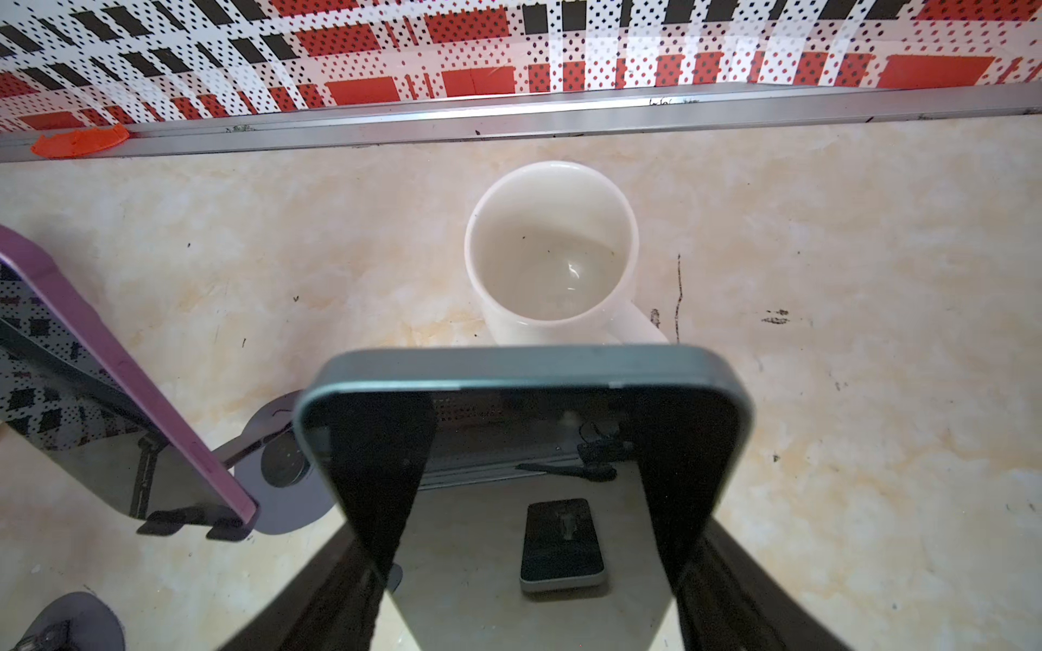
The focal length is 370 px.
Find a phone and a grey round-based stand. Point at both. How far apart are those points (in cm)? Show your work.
Phone: at (164, 482), depth ≈ 15.9 cm
Grey round-based stand: at (277, 476), depth ≈ 23.8 cm
Difference in the image plane ≈ 3.0 cm
Depth difference = 23.8 − 15.9 = 7.9 cm
Straight-line distance = √(difference in the image plane² + depth difference²) = √(3.0² + 7.9²) = 8.5 cm
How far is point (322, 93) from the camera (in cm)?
35.6
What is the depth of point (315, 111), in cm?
36.0
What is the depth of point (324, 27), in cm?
30.0
